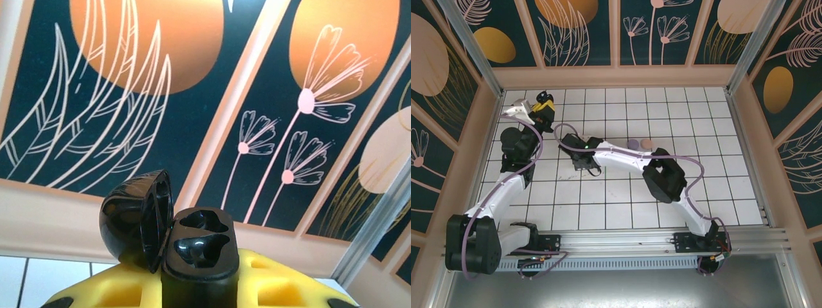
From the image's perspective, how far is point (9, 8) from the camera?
357 mm

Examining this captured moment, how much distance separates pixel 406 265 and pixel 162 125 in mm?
748

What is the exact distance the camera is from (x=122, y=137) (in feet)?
1.562

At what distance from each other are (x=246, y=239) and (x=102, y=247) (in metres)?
0.329

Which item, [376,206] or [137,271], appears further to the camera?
[376,206]

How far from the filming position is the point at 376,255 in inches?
32.90

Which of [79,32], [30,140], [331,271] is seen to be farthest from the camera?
[331,271]

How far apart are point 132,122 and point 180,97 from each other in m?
0.091

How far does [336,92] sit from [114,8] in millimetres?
457

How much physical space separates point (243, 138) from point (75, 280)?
387 millimetres

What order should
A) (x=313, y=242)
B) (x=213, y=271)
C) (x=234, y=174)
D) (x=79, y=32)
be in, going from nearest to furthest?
(x=213, y=271) < (x=79, y=32) < (x=234, y=174) < (x=313, y=242)

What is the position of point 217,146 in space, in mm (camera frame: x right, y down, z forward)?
(22, -14, 554)

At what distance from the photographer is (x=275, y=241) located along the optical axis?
73.0 cm

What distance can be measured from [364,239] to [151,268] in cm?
94.5

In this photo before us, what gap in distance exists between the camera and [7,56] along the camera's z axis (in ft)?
1.226

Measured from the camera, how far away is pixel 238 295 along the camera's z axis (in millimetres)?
65

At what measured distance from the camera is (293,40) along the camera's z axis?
20.74 inches

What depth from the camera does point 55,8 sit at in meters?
0.375

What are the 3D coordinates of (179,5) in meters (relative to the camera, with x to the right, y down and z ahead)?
(-0.039, -0.220, 0.430)

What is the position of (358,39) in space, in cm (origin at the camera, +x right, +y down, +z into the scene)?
(30.0, -22.6, 57.9)

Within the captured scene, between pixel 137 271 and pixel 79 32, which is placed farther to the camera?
pixel 79 32

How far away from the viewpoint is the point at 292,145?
62.5cm
